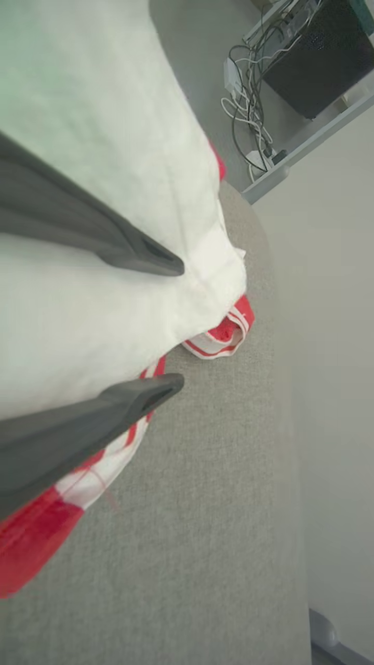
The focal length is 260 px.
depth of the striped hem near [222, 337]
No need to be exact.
roughly 154 millimeters
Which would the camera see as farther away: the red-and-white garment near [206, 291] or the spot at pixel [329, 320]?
the spot at pixel [329, 320]
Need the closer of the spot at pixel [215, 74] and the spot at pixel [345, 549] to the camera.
the spot at pixel [345, 549]
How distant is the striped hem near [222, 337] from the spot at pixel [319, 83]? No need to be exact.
roughly 1826 millimeters
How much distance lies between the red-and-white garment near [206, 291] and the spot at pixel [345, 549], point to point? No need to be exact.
roughly 504 millimeters
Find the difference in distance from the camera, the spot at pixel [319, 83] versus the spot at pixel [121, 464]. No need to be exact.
roughly 1146 millimeters
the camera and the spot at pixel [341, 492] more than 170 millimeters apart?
yes
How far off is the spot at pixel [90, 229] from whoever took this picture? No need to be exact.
roughly 68 millimeters
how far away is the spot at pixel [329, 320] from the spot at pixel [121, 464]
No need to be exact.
roughly 483 millimeters
